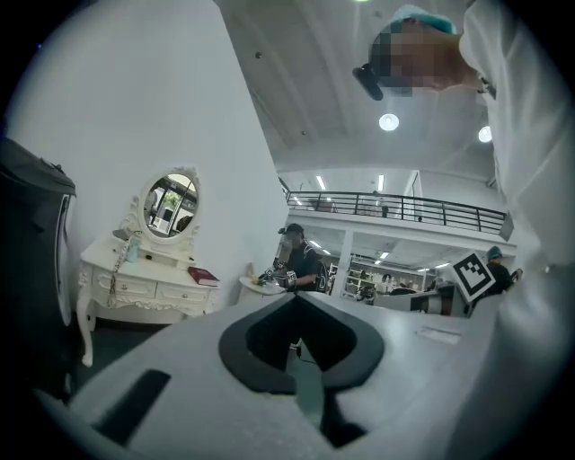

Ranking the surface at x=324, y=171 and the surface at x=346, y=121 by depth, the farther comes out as the surface at x=324, y=171.
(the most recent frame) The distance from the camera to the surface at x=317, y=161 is 5.44 m.
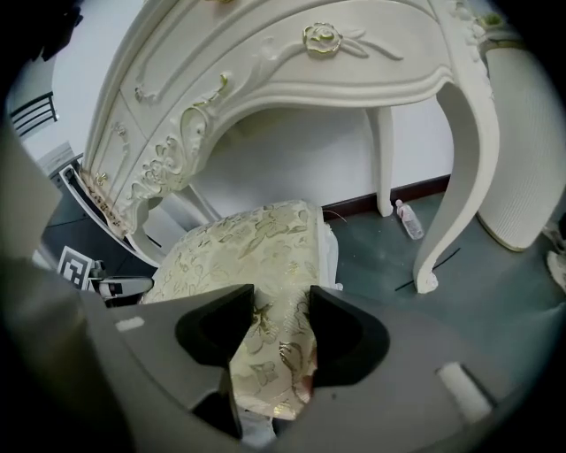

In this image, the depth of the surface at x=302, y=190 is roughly 0.63 m.
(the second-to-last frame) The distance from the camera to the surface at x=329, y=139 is 4.81 m.
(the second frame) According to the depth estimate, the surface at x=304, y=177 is 0.59 m from the camera.
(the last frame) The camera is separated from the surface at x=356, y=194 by 0.60 m.
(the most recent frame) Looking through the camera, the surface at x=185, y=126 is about 0.11 m away.
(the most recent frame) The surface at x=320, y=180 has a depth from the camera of 0.59 m.
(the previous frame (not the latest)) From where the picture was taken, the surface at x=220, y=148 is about 1.25 m away.
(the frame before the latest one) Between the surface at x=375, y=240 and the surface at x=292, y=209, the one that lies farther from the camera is the surface at x=292, y=209.
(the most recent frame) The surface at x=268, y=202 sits 0.70 m from the camera.
